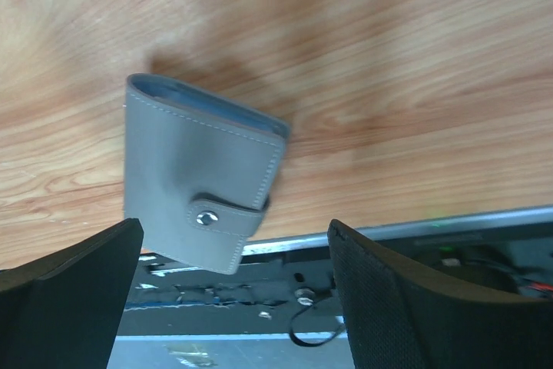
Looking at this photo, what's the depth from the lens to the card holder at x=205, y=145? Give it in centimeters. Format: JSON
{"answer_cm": 14.2}
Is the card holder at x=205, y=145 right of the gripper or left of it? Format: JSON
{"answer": "left"}
